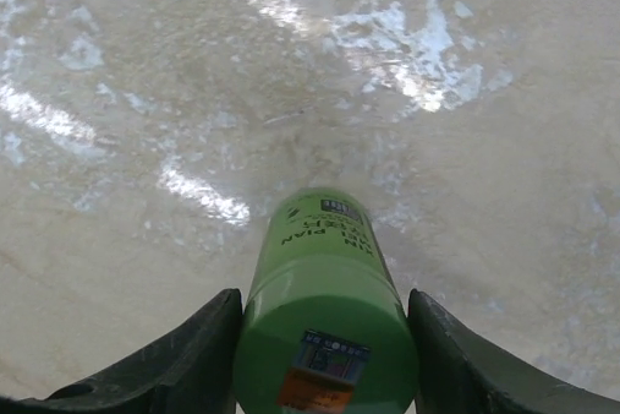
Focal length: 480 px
Q: how far are the fingertips from the green bottle at 327,358?
Something like 3 cm.

